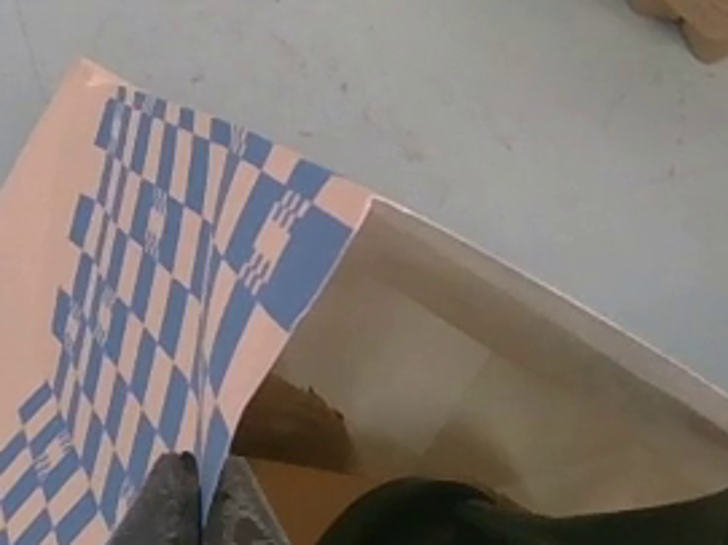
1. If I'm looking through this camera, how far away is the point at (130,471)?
It's about 0.162 m away.
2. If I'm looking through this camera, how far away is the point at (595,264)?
It's about 0.595 m away.
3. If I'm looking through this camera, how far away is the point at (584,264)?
It's about 0.594 m away.
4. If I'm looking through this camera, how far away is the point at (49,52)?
It's about 0.581 m away.
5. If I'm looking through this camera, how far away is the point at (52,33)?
It's about 0.587 m away.
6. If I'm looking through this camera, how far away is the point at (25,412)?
It's about 0.206 m away.
